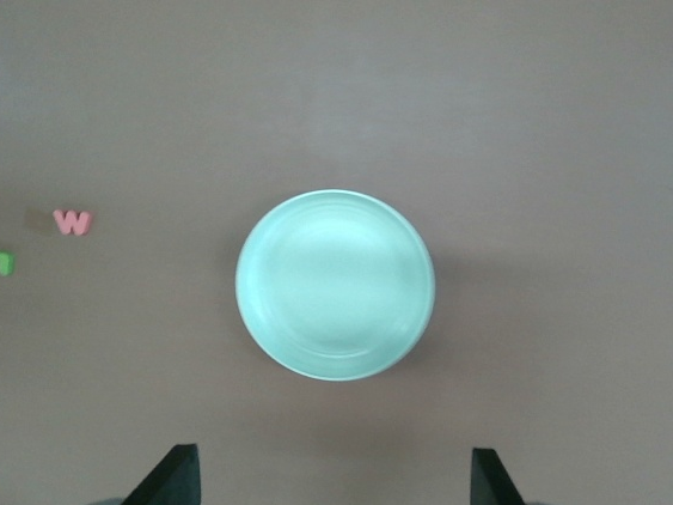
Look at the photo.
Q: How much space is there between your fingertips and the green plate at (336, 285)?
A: 33.0 centimetres
